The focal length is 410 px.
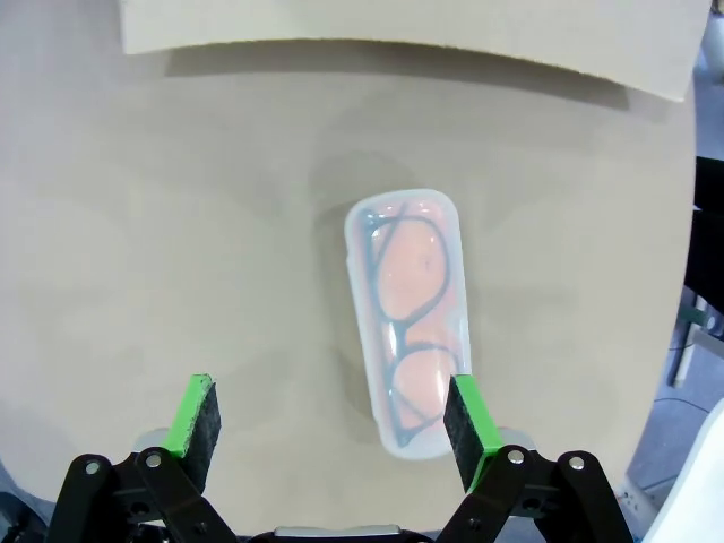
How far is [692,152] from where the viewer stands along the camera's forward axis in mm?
238

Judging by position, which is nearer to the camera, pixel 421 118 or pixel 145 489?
pixel 145 489

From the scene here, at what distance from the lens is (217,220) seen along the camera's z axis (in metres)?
0.223

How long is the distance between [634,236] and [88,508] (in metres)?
0.326

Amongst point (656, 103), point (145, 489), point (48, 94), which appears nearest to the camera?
point (145, 489)

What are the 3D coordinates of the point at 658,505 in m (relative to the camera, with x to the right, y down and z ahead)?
(0.516, 0.392, 0.498)

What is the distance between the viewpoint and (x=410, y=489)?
11.17 inches

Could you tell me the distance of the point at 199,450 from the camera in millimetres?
107

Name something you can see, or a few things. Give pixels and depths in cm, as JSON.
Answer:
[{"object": "case", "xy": [406, 320], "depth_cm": 24.8}]

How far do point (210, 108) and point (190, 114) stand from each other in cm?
1.3

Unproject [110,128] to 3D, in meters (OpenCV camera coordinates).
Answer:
(-0.152, -0.091, 0.202)

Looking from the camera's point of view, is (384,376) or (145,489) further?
(384,376)

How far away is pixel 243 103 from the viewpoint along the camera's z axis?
0.681ft

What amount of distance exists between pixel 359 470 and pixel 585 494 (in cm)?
22.1

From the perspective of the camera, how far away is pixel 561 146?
0.752ft

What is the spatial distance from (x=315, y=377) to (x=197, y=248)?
10.7 cm

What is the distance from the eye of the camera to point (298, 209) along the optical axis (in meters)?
0.226

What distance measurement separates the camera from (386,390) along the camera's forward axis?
10.19 inches
